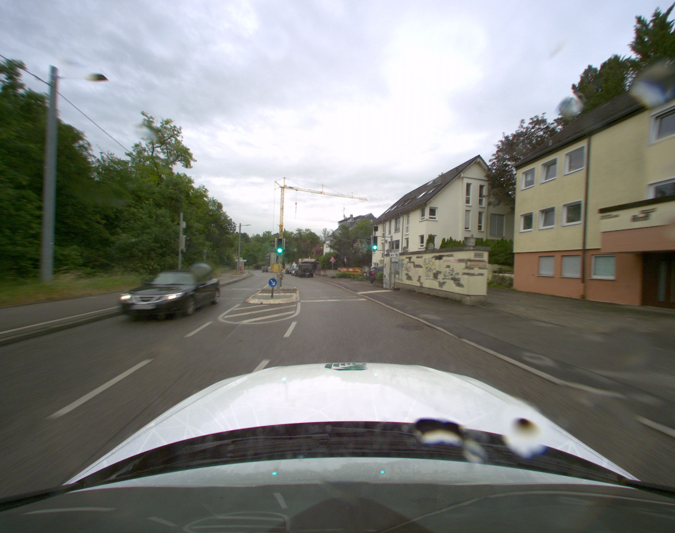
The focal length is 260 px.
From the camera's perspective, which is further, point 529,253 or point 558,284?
point 529,253

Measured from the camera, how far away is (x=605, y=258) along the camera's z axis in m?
11.3

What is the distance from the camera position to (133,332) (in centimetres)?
610

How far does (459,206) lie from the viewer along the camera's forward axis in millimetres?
26123

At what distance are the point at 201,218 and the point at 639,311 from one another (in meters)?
59.5

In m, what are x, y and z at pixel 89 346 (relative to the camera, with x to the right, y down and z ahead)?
(-4.81, 1.52, 5.05)

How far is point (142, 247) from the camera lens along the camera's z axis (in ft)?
59.0

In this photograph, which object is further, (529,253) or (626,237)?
(529,253)

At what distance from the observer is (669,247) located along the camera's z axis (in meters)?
8.09

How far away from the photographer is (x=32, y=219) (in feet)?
37.4

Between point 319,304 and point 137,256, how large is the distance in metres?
16.1

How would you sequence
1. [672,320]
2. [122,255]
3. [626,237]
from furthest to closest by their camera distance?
1. [122,255]
2. [626,237]
3. [672,320]

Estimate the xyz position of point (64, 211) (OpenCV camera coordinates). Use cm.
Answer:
(-1748, -347, 1674)

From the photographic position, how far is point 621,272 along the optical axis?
1060cm

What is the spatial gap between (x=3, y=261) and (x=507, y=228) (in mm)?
36103

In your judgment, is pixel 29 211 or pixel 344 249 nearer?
pixel 29 211

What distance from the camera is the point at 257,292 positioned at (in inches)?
600

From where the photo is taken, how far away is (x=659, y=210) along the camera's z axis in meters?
8.33

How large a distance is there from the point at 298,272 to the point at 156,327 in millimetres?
36014

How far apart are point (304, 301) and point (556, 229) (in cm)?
1384

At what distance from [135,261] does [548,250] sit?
2640cm

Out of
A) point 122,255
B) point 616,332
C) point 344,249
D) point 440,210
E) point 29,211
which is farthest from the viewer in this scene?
point 344,249

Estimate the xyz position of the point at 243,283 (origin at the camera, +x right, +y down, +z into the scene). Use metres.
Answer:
(-8.65, 1.57, 23.67)
